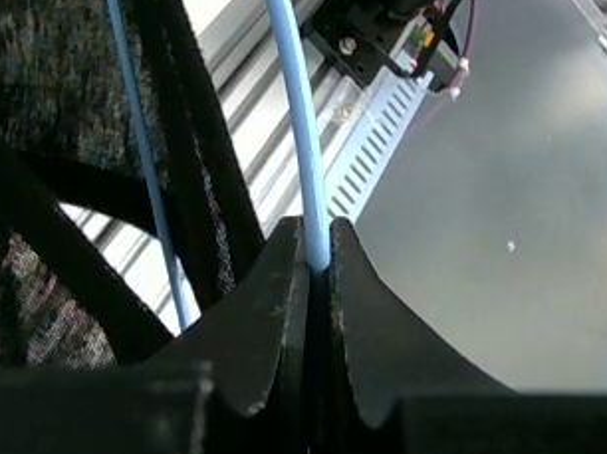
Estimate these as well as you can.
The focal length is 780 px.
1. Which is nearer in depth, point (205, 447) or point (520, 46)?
Point (205, 447)
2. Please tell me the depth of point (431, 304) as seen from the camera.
58.2 centimeters
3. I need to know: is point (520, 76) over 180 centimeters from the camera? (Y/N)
N
